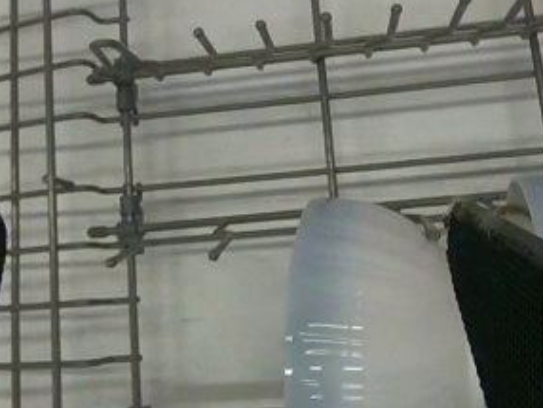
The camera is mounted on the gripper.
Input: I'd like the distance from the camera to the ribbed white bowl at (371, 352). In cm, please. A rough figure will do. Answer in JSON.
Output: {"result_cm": 25}
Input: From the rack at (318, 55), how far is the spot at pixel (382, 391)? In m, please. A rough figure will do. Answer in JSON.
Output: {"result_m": 0.20}
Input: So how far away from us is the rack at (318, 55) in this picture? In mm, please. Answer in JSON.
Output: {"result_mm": 399}
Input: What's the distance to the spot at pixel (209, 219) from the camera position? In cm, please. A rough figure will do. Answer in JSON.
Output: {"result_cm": 41}
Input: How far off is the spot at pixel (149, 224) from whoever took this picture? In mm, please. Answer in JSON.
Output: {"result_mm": 413}
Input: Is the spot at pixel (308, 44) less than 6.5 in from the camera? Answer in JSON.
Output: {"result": false}
